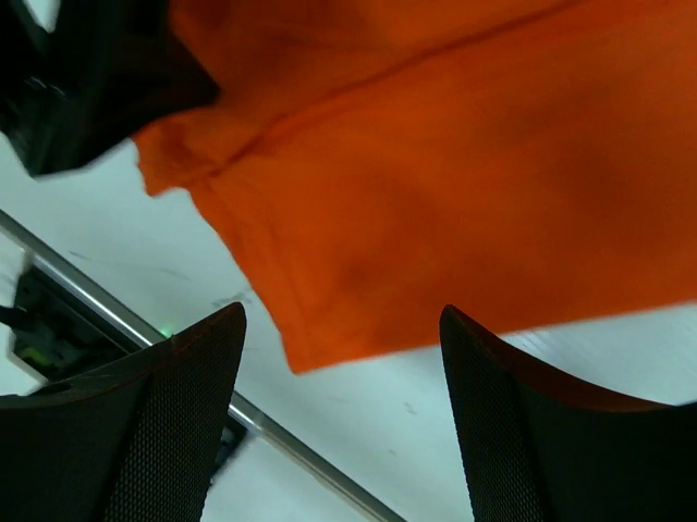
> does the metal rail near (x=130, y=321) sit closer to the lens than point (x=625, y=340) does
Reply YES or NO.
NO
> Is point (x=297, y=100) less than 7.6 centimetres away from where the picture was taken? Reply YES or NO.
NO
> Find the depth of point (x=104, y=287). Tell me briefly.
I'd estimate 29.4 centimetres.
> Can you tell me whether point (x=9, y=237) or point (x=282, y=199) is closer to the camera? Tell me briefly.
Point (x=282, y=199), it seems.
